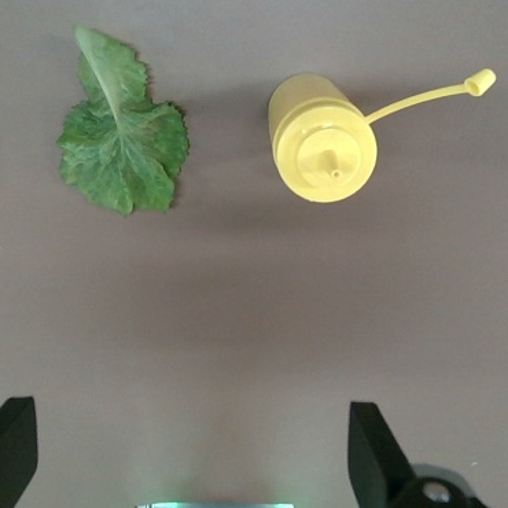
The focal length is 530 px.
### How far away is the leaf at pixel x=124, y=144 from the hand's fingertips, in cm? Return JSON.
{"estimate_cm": 34.7}

